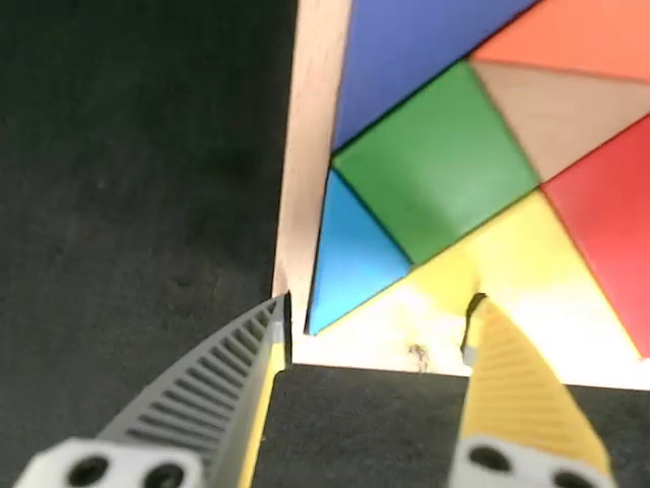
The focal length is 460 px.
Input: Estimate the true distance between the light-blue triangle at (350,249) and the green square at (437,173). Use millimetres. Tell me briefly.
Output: Going straight from the light-blue triangle at (350,249) to the green square at (437,173) covers 28 millimetres.
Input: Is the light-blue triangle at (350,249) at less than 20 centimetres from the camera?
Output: Yes
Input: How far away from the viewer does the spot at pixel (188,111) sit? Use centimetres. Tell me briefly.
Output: The estimated depth of the spot at pixel (188,111) from the camera is 10.6 centimetres.
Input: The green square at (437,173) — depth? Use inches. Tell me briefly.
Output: Looking through the camera, the green square at (437,173) is about 4.2 inches away.
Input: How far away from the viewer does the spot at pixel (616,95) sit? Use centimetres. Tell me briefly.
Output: Seen from the camera, the spot at pixel (616,95) lies at a depth of 9.8 centimetres.
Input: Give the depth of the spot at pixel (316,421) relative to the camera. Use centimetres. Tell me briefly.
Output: The spot at pixel (316,421) appears at a camera distance of 15.1 centimetres.
